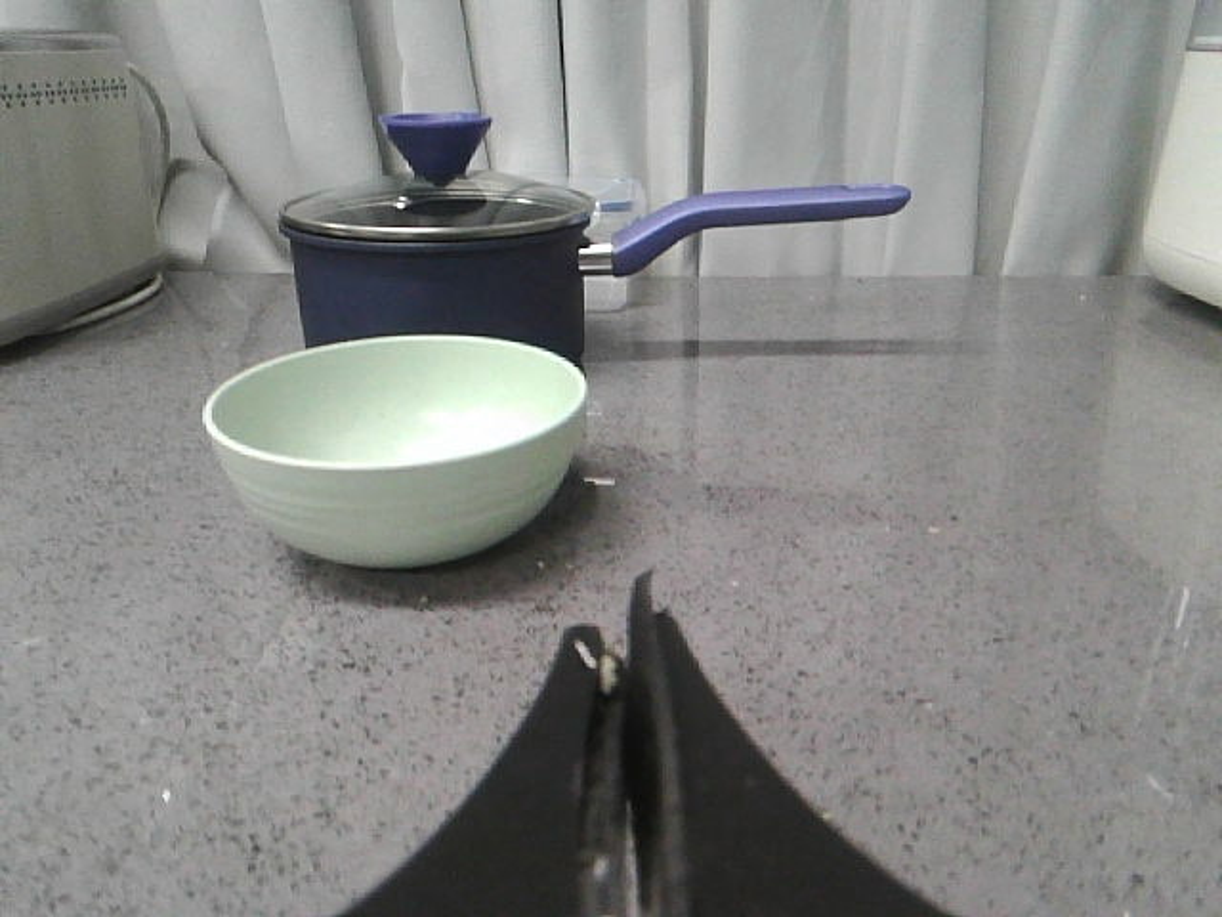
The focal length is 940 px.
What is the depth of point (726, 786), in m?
0.08
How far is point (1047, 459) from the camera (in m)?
0.42
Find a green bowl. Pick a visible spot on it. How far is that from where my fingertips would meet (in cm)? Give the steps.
Where the fingertips would meet: at (629, 694), depth ≈ 11.7 cm
Green bowl: at (394, 446), depth ≈ 39.9 cm
Forward = object depth - fingertip depth = 39.9 - 11.7 = 28.2 cm
Right of the fingertips ≈ -9.2 cm
Down from the fingertips ≈ -2.8 cm
Straight-line distance = √(forward² + right² + down²) = √(28.2² + (-9.2)² + (-2.8)²) = 29.8 cm
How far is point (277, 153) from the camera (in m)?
0.75
